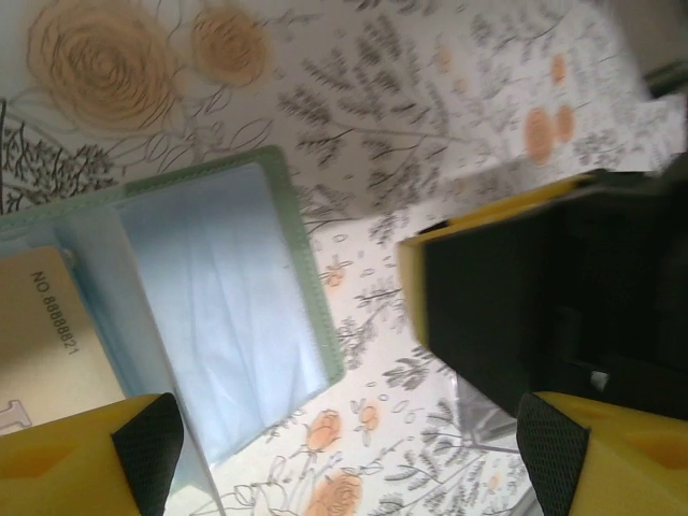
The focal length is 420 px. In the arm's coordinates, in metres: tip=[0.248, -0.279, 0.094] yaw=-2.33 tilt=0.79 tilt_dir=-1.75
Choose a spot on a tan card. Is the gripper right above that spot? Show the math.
Tan card: at (48, 328)
Spot straight below the gripper: (226, 349)
Error right in the image ≈ -0.051 m
Error up in the image ≈ 0.016 m
Image right, in the arm's axes = (cos(yaw), sin(yaw)) = (cos(-2.33), sin(-2.33)) = (-0.688, -0.725)
Image up, in the arm's axes = (-sin(yaw), cos(yaw)) = (0.725, -0.688)
Move = error right · image right + error up · image up = -0.051 · (-0.688, -0.725) + 0.016 · (0.725, -0.688) = (0.047, 0.026) m
New position = tip + move = (0.248, -0.279) + (0.047, 0.026) = (0.295, -0.253) m
Distance to move = √(0.047² + 0.026²) = 0.054 m
Lined up (within 0.02 m)? 0.054 ≥ 0.02, so no
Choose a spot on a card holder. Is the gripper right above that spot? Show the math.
Card holder: at (226, 312)
Spot straight below the gripper: (226, 349)
Error right in the image ≈ 0.000 m
Error up in the image ≈ 0.014 m
Image right, in the arm's axes = (cos(yaw), sin(yaw)) = (cos(-2.33), sin(-2.33)) = (-0.688, -0.725)
Image up, in the arm's axes = (-sin(yaw), cos(yaw)) = (0.725, -0.688)
Move = error right · image right + error up · image up = 0.000 · (-0.688, -0.725) + 0.014 · (0.725, -0.688) = (0.010, -0.010) m
New position = tip + move = (0.248, -0.279) + (0.010, -0.010) = (0.258, -0.289) m
Distance to move = √(0.010² + (-0.010)²) = 0.014 m
Lined up (within 0.02 m)? 0.014 < 0.02, so yes
